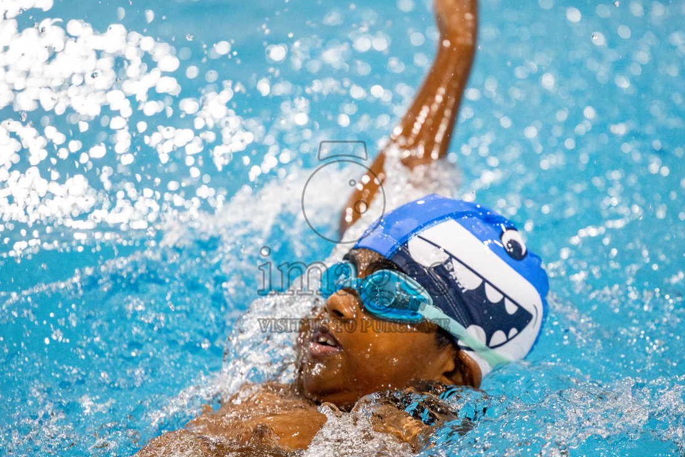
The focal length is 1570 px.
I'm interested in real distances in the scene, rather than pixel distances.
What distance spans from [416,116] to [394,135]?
0.14 m

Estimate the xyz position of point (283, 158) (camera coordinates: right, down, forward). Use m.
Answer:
(-0.30, -0.35, 7.82)

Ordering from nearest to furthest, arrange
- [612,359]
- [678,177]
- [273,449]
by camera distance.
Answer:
[273,449] < [612,359] < [678,177]

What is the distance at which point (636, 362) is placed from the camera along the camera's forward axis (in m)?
6.01

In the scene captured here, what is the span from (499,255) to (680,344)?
1760mm

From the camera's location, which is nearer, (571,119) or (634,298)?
(634,298)

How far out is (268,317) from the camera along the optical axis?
597cm

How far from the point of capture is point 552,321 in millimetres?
6363

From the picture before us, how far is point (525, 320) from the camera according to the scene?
476 centimetres

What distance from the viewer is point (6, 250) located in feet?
21.9

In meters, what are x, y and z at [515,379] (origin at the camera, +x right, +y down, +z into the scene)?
(0.60, 0.52, 5.41)

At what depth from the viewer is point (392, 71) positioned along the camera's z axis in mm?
9050

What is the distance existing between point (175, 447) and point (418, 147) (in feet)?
7.59

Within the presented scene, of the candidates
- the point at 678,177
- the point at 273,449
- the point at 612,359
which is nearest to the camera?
the point at 273,449

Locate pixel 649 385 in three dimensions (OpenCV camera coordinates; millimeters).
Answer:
(1049, 535, 5353)

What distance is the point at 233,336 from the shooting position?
239 inches

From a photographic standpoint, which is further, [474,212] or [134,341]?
[134,341]

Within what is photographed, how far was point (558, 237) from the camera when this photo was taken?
738 centimetres

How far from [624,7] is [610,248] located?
116 inches

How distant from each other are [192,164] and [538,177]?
1.78m

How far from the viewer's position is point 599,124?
28.1ft

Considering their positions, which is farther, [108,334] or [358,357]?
[108,334]

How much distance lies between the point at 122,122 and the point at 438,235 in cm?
348
